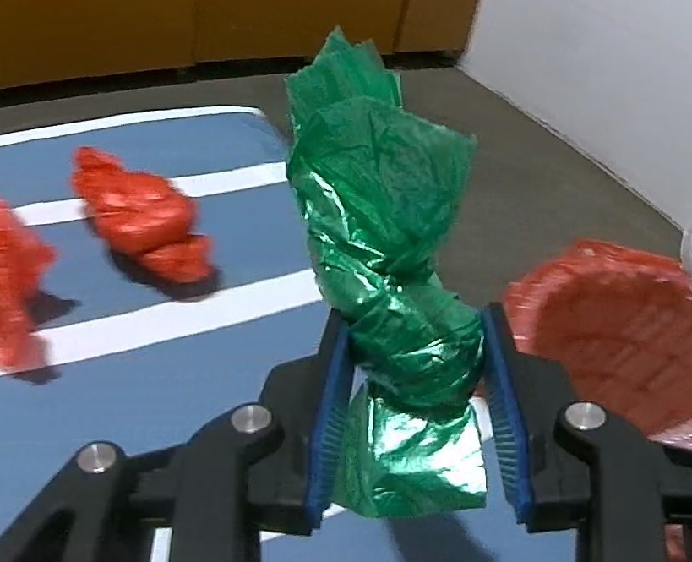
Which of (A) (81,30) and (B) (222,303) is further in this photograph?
(A) (81,30)

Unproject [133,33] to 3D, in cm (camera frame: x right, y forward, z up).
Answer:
(-70.9, 142.4, 74.9)

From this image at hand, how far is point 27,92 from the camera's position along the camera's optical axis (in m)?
1.45

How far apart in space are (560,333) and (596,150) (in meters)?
1.47

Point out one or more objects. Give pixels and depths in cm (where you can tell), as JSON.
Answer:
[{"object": "blue striped worktop", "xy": [0, 488]}, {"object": "green bag", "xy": [397, 269], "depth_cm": 11.0}]

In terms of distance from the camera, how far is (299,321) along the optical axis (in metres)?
0.32

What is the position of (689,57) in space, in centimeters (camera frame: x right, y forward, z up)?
(101.2, 118.4, 63.8)

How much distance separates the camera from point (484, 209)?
1.33m

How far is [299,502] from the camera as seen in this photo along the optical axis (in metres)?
0.07

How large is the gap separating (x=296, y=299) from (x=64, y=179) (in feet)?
0.75

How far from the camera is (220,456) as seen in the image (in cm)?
7.2

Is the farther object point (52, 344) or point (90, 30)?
point (90, 30)

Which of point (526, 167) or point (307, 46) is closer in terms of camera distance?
point (526, 167)

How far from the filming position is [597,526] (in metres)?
0.06

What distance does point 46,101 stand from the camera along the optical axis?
1426 millimetres

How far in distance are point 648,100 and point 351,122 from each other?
5.433 feet

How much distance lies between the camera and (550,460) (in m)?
0.07

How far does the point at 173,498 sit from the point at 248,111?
19.49 inches
